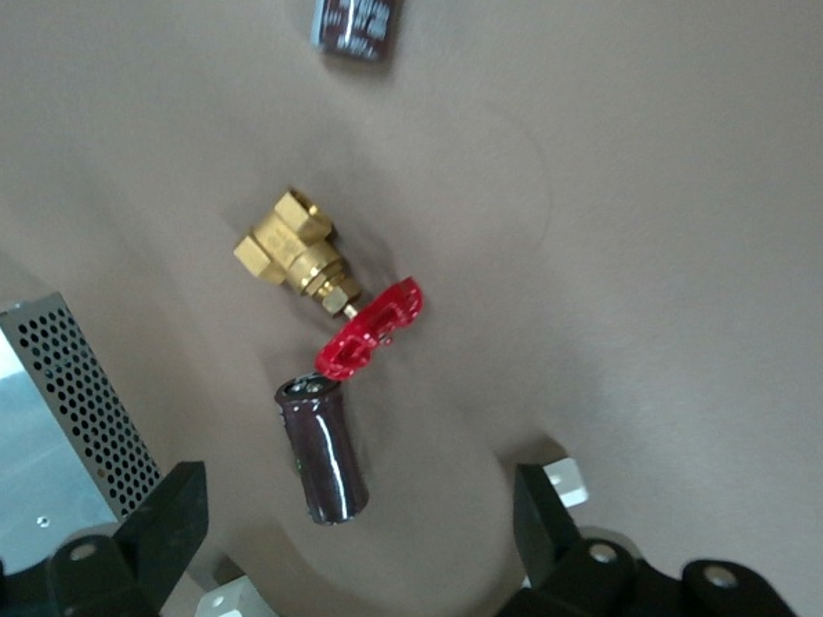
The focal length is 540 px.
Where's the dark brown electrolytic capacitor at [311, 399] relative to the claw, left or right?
Confirmed: left.
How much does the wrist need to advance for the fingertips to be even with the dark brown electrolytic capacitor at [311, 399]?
The dark brown electrolytic capacitor at [311, 399] is 60 millimeters ahead.
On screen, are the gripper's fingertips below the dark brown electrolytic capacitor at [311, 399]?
Yes.
